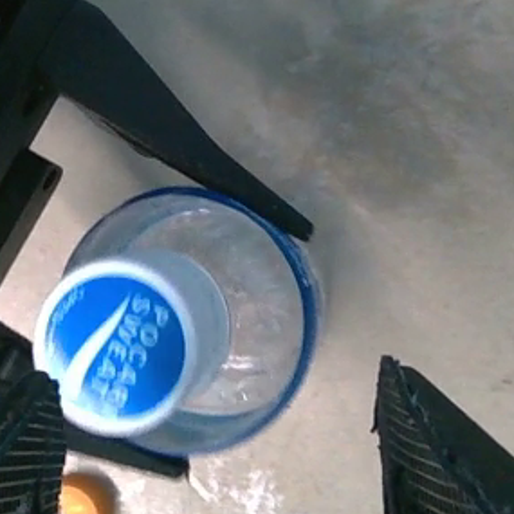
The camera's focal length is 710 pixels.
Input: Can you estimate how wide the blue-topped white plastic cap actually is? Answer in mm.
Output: 28 millimetres
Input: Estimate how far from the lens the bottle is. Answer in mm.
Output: 119 millimetres
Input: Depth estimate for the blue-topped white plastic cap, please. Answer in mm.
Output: 120 millimetres
